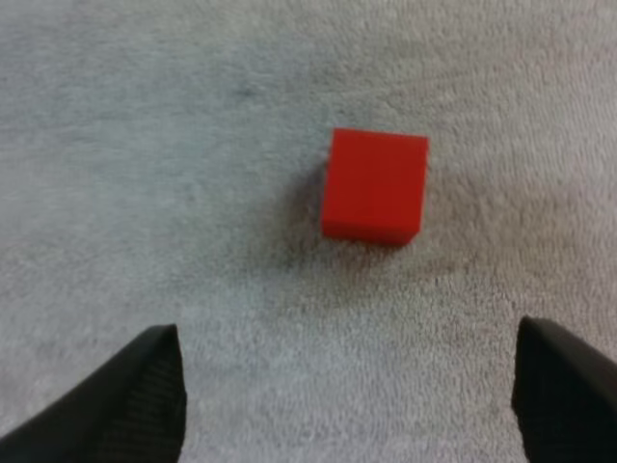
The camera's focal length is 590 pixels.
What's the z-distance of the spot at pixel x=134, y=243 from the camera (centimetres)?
approx. 27.3 cm

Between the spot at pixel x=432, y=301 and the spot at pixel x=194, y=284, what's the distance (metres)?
approx. 0.109 m

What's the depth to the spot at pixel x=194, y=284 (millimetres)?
approx. 270 mm

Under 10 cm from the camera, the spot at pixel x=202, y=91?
nope

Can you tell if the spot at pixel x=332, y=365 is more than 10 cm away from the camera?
yep

